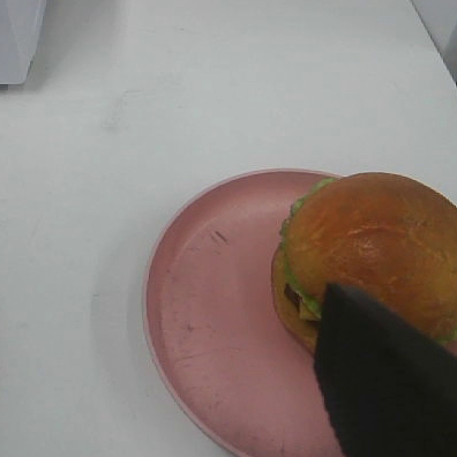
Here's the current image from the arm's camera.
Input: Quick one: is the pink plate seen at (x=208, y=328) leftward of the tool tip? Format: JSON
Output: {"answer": false}
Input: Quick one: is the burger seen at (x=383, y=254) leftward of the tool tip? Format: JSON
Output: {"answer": false}
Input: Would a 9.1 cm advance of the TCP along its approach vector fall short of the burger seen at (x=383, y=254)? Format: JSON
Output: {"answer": true}
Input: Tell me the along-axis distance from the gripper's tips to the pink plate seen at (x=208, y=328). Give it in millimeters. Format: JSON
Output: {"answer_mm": 212}
